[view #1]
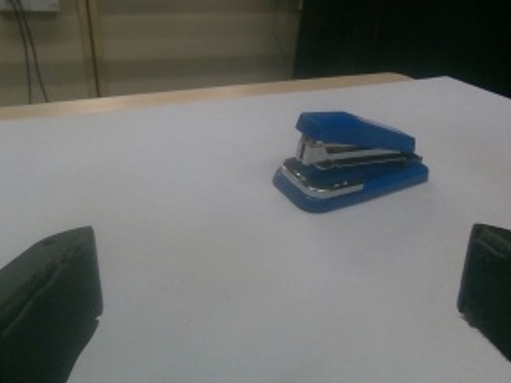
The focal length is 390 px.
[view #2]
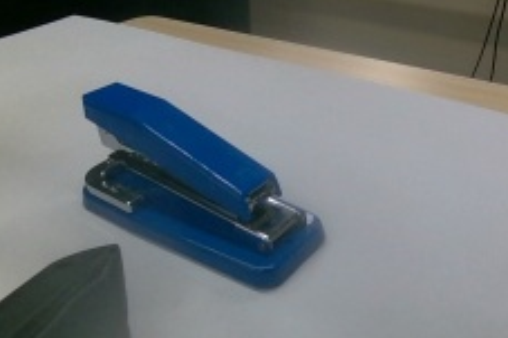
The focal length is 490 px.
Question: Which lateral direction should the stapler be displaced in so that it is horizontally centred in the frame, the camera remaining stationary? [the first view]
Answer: left

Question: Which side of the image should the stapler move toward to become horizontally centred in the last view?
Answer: right

